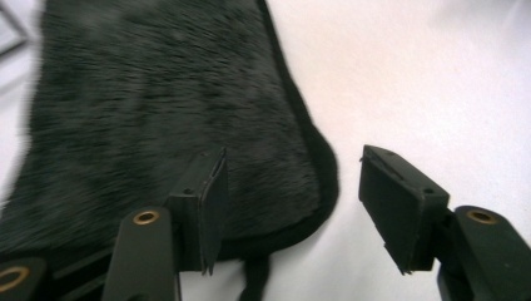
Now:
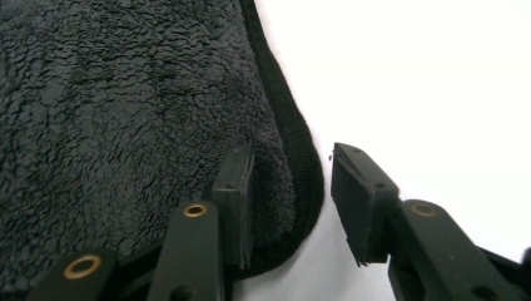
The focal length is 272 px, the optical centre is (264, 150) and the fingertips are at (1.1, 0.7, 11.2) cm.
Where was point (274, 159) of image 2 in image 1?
[299, 160]
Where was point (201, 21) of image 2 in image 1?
[239, 54]
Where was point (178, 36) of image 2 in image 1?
[222, 65]
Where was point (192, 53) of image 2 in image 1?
[233, 77]
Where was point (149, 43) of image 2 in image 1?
[200, 69]
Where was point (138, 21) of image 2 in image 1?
[190, 52]
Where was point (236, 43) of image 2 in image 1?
[266, 71]
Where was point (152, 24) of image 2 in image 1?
[201, 54]
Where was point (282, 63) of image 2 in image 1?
[302, 87]
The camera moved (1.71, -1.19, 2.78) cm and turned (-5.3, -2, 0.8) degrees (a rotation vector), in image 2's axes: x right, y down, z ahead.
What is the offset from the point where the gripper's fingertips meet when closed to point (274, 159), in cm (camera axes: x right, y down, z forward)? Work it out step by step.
In image 1: (299, 160)
Lens distortion: small
With the camera's turn undone = (299, 160) rotated by (5.3, 2, -0.8) degrees = (309, 134)
Parallax in x = 309 - 274 = 35 px
Pixels from centre = 309 - 264 = 45 px
Depth = (focal length · move right - pixels from centre · move ahead) / parallax = (272 · 1.71 - 45 · 2.78) / 35 = (465.12 - 125.1) / 35 = 340.02 / 35 = 9.7 cm
Right of the camera = (x - centre x) · depth / focal length = (274 - 264) · 9.7 / 272 = 0.4 cm
Down from the camera = (y - centre y) · depth / focal length = (159 - 150) · 9.7 / 272 = 0.3 cm
Offset = (right, down, depth) - fingertips = (0.4, 0.3, 9.7) - (1.1, 0.7, 11.2) = (-0.7, -0.4, -1.5) cm
If I closed now, would that point be between the fingertips? yes
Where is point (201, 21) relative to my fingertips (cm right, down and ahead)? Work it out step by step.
In image 1: (239, 54)
Lens distortion: small
With the camera's turn undone = (239, 54) rotated by (5.3, 2, -0.8) degrees = (246, 25)
Parallax in x = 246 - 201 = 45 px
Pixels from centre = 246 - 264 = -18 px
Depth = (focal length · move right - pixels from centre · move ahead) / parallax = (272 · 1.71 - (-18) · 2.78) / 45 = (465.12 - (-50.04)) / 45 = 515.16 / 45 = 11.4 cm
Right of the camera = (x - centre x) · depth / focal length = (201 - 264) · 11.4 / 272 = -2.6 cm
Down from the camera = (y - centre y) · depth / focal length = (21 - 150) · 11.4 / 272 = -5.4 cm
Offset = (right, down, depth) - fingertips = (-2.6, -5.4, 11.4) - (1.1, 0.7, 11.2) = (-3.7, -6.1, 0.2) cm
If I closed now, would that point be between the fingertips? no
